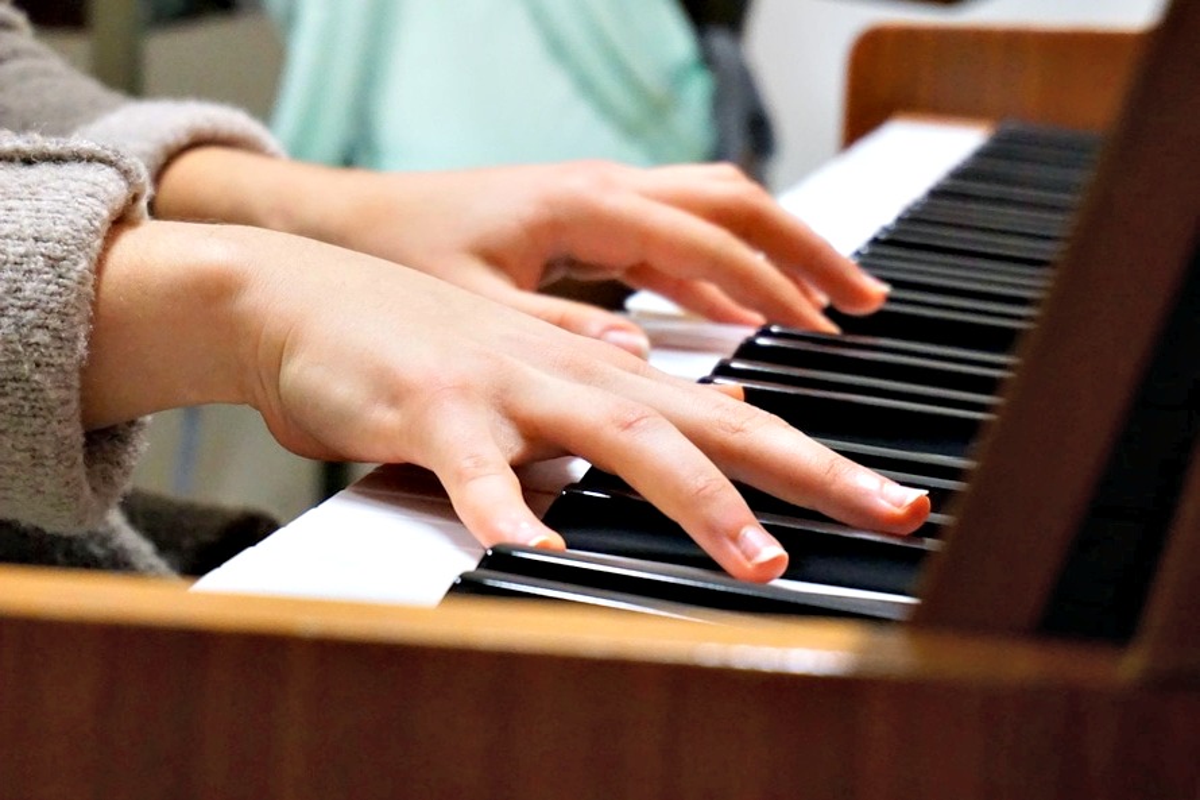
Q1. Please tell me whether the piano keyboard or the spot at (917, 315) is farther from the camera. Reply in plain English.
A1. The spot at (917, 315) lies farther out.

Q2. Would you say the spot at (767, 644) sits under 9 inches away from the camera? True or false?
A2. false

Q3. camera to the spot at (367, 648) distance pls
Reply in plain English.
A3. About 19.4 inches from the camera.

Q4. Estimate the camera's range to the spot at (537, 374). Reply in plain English.
A4. 26.3 inches or so.

Q5. Estimate, in the real 3D scene, the distance from the piano keyboard at pixel (848, 405) to the spot at (767, 644). Reply in plain English.
A5. Close to 10.1 inches.

